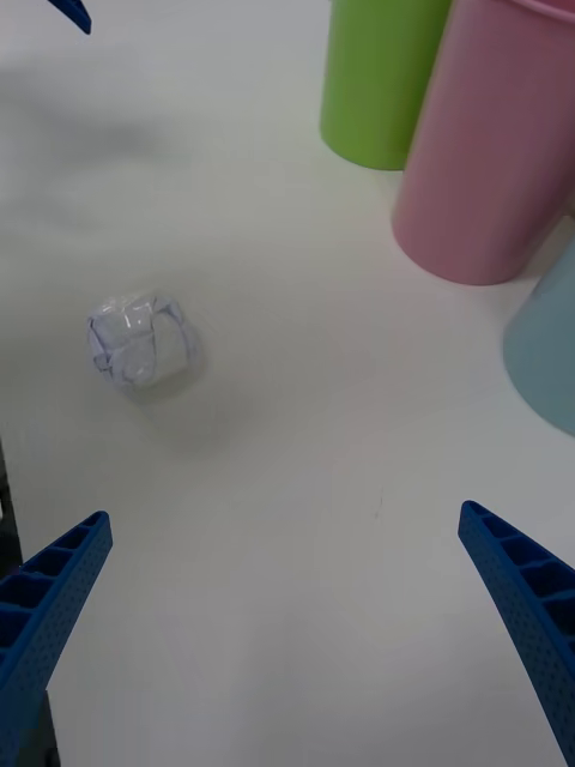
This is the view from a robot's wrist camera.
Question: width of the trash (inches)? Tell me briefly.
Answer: Around 2.9 in, I'd say.

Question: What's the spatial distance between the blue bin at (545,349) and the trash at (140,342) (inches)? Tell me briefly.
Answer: My estimate is 12.1 in.

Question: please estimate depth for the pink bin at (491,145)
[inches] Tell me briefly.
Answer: Estimated at 13.5 in.

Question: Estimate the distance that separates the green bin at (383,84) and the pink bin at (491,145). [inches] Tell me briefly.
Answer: Estimated: 6.5 in.

